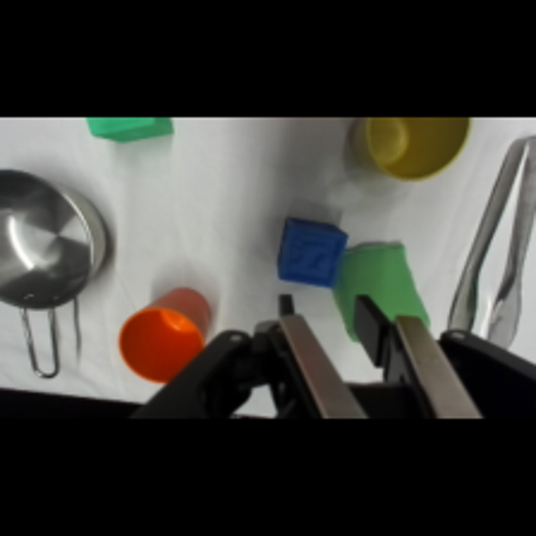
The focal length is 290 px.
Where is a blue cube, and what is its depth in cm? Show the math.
Pixel: (312, 252)
Endpoints: (281, 248), (340, 258)
Size in the image = √((340 − 281)² + (258 − 248)²) = 60 px
Physical size ≈ 5.8 cm
Depth = focal length × physical size ÷ size in the image = 290 × 5.8 ÷ 60 = 28.0 cm
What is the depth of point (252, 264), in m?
0.33
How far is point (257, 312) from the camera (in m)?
0.35
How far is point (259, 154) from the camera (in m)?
0.30
